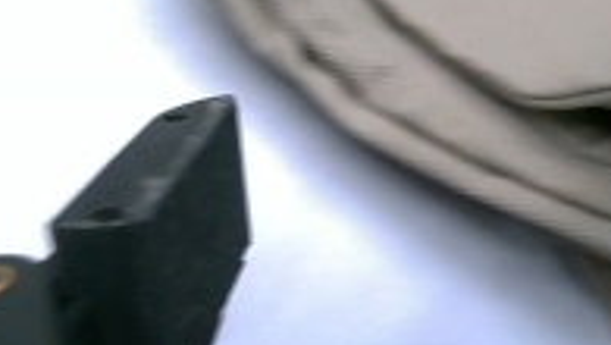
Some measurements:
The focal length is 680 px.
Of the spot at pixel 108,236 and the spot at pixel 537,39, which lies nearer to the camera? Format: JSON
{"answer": "spot at pixel 108,236"}

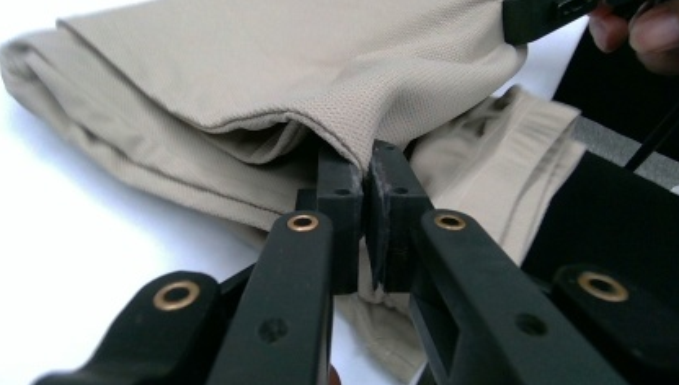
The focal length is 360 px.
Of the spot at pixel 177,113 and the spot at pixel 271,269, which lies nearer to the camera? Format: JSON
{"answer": "spot at pixel 271,269"}

